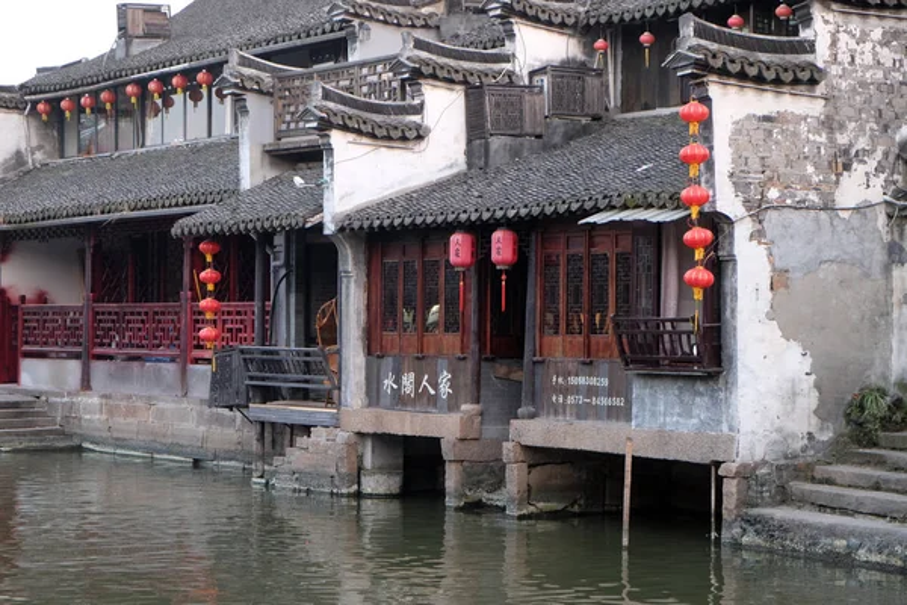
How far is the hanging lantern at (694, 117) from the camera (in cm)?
1751.6
